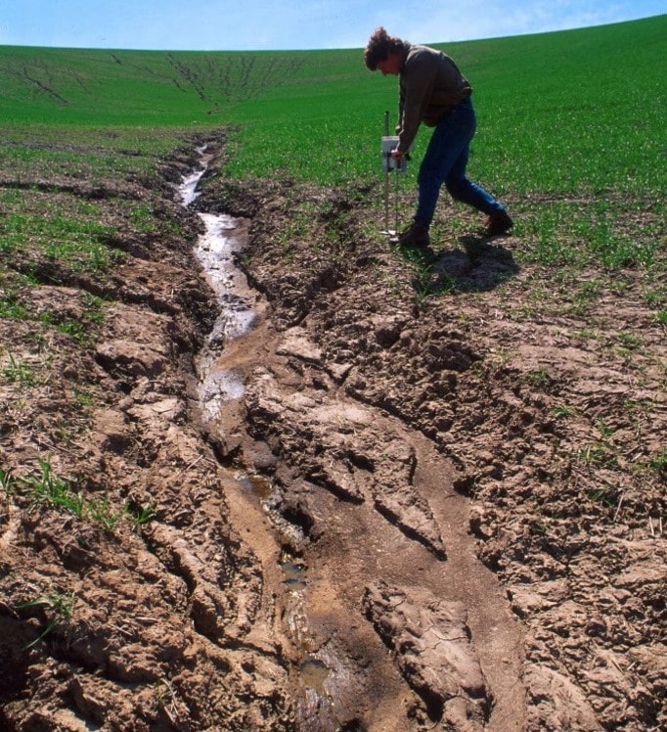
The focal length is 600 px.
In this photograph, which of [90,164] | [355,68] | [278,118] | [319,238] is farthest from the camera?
[355,68]

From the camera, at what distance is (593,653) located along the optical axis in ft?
9.64

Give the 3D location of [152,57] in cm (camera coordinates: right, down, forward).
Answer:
(-1984, -3374, 6550)

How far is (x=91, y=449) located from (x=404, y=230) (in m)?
4.65

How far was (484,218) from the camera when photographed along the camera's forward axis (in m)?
7.39

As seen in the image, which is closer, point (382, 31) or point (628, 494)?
point (628, 494)

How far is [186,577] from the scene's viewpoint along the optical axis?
3367 millimetres

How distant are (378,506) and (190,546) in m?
1.30

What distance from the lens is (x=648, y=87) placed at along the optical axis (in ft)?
64.3

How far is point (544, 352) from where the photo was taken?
454 cm

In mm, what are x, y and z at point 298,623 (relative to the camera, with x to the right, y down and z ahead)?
(-203, 1505, 3498)

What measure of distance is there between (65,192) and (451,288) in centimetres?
712

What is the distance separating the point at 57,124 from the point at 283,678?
28876 millimetres

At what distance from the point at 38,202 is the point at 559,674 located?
28.0 feet

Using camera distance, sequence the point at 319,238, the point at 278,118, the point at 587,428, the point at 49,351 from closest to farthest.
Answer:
the point at 587,428 < the point at 49,351 < the point at 319,238 < the point at 278,118

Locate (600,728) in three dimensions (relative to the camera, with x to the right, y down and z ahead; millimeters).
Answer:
(1205, 1633, 2699)

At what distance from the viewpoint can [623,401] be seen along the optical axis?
3.92 meters

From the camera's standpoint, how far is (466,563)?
3701 millimetres

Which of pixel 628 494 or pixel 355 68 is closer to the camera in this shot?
pixel 628 494

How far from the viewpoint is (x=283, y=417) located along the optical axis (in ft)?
16.4

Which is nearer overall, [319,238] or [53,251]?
[53,251]

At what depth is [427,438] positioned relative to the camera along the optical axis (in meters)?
4.59

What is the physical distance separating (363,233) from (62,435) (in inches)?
182
